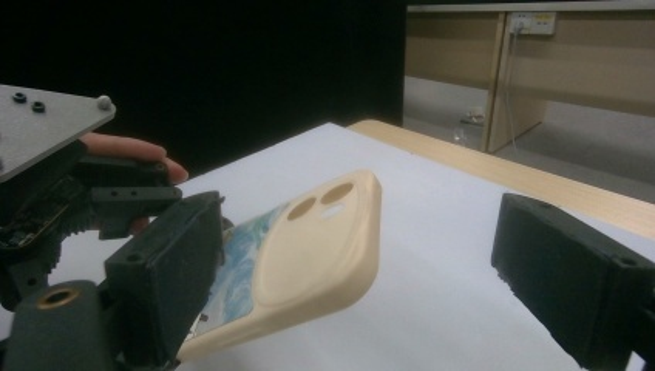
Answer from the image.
I want to know how far the case @ (317, 255) is from pixel (152, 39).
886 mm.
I want to know how far pixel (54, 105) is from pixel (620, 183).
1871 mm.
I want to know how far pixel (289, 68) is from pixel (133, 74).
541 mm.
I want to know how far pixel (462, 20) is from pixel (244, 85).
1143 mm.
